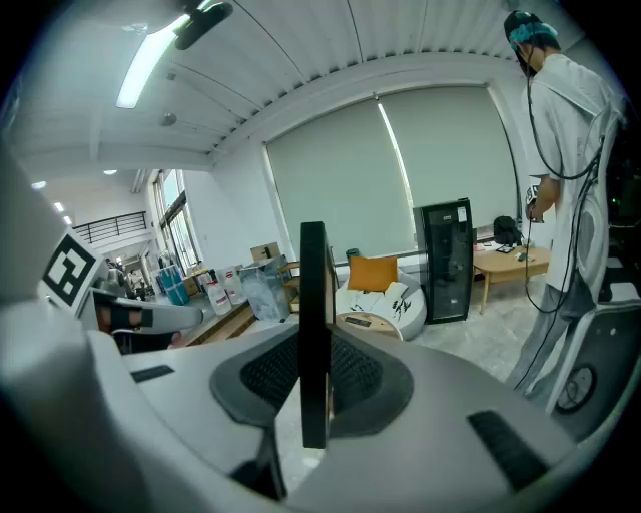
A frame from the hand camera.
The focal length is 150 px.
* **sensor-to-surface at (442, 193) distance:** 145 cm
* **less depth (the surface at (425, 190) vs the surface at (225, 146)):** the surface at (425, 190)
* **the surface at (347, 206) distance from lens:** 191 cm
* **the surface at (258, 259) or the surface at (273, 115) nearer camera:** the surface at (273, 115)
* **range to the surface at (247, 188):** 214 cm
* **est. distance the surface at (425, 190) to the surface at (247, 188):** 249 cm
